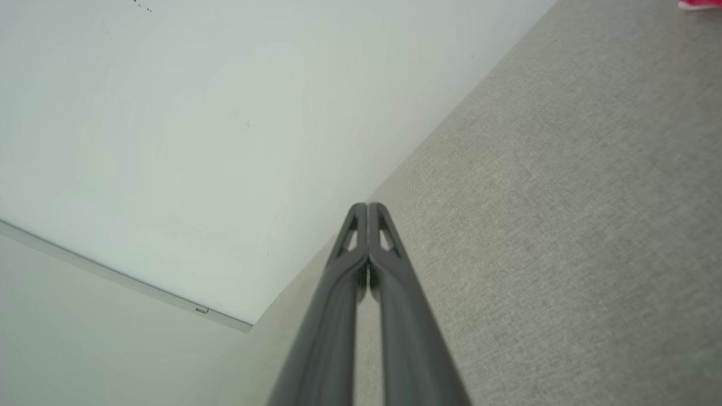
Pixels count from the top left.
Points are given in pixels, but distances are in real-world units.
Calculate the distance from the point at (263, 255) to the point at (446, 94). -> 62.0 cm
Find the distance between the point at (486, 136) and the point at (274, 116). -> 46.0 cm
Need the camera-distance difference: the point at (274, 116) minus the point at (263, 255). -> -22.0 cm
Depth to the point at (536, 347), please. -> 16.7 cm
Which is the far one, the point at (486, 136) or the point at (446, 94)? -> the point at (446, 94)
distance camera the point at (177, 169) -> 70.0 cm
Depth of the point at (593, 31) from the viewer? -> 25.1 cm
